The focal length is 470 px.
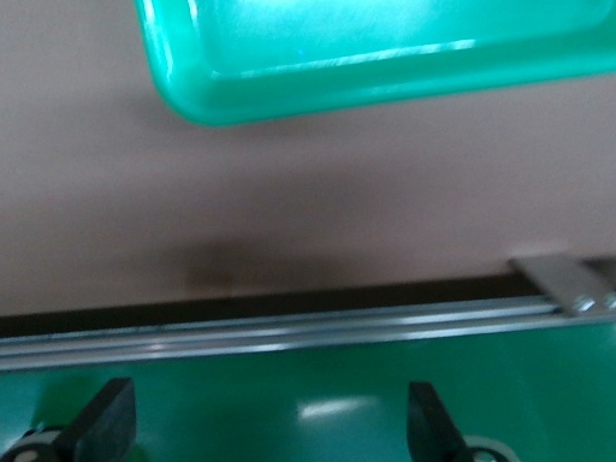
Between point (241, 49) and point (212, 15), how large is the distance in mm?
22

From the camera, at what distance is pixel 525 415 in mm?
244

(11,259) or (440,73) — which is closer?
(440,73)

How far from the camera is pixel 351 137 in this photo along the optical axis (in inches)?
10.20

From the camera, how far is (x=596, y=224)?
0.276 m

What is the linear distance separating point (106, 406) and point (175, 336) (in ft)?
0.377

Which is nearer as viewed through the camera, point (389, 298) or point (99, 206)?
point (99, 206)

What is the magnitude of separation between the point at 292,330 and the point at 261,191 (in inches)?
3.24

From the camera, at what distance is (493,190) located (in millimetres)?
269

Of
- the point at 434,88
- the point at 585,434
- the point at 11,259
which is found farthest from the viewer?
the point at 11,259

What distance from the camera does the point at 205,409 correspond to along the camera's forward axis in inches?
9.58

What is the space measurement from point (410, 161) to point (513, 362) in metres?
0.118

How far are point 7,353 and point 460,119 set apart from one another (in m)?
0.274

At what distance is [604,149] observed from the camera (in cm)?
26.0

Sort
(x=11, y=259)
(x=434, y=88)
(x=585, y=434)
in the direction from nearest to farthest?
(x=434, y=88) → (x=585, y=434) → (x=11, y=259)

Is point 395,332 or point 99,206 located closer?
point 395,332

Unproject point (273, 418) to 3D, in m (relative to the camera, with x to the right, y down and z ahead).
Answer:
(-0.018, 0.098, 0.245)

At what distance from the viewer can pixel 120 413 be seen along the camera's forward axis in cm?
13.9

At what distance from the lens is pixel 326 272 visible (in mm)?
289

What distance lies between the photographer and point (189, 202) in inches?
10.77

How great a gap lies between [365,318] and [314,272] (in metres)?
0.058

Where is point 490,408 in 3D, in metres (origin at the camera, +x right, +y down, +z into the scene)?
(0.095, 0.092, 0.242)

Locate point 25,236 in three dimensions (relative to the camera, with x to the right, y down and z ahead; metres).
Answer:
(-0.173, 0.003, 0.282)
